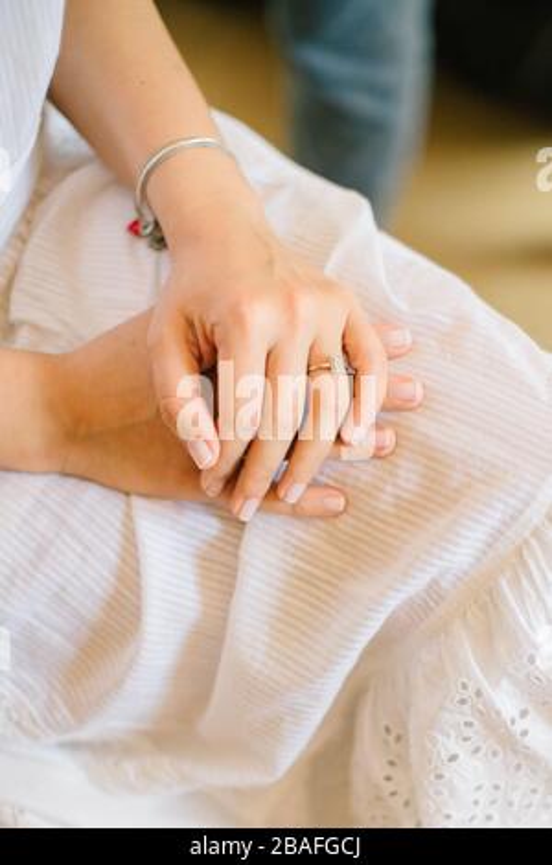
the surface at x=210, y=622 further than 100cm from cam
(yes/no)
No.
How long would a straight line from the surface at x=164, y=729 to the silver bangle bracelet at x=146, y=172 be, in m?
0.259
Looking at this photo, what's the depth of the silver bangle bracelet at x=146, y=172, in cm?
72.8
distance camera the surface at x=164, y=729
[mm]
747
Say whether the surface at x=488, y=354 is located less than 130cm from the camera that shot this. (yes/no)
Yes.
